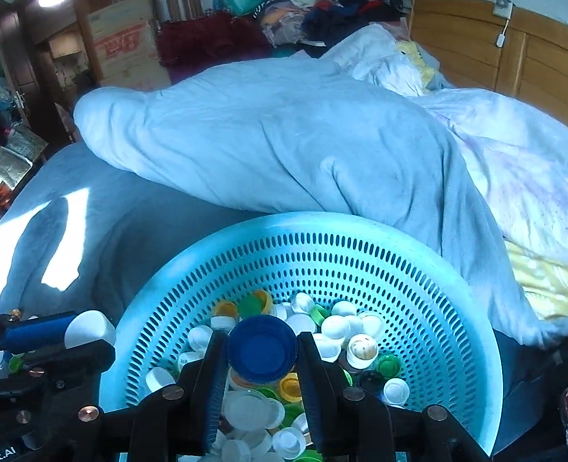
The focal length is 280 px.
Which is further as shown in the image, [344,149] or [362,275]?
[344,149]

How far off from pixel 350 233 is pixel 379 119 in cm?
32.8

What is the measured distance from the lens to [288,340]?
0.111 meters

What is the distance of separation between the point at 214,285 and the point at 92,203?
0.544 metres

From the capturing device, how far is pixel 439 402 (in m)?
0.210

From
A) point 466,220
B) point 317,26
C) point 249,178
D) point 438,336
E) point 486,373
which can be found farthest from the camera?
point 317,26

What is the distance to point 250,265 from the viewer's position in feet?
1.119

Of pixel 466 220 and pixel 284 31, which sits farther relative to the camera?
pixel 284 31

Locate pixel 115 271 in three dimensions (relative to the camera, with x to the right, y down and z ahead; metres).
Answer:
(-0.299, 0.065, 0.436)

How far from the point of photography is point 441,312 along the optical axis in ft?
0.807

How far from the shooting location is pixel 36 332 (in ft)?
0.350

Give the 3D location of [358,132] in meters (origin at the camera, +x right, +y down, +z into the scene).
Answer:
(0.148, -0.195, 0.520)

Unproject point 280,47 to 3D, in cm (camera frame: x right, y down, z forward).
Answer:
(0.4, -112.4, 146.7)

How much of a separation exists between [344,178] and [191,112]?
2.275ft

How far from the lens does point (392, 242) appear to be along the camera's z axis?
0.292 m

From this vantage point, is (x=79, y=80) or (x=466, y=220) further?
(x=79, y=80)

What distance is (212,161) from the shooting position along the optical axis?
1.978ft

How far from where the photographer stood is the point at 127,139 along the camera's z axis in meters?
0.753

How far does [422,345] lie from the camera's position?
269 mm

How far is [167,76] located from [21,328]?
1696 mm

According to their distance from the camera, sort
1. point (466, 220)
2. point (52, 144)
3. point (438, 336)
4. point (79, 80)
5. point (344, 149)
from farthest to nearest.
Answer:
point (79, 80), point (52, 144), point (344, 149), point (466, 220), point (438, 336)

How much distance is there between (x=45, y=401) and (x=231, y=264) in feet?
0.867

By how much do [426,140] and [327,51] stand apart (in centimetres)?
106.0
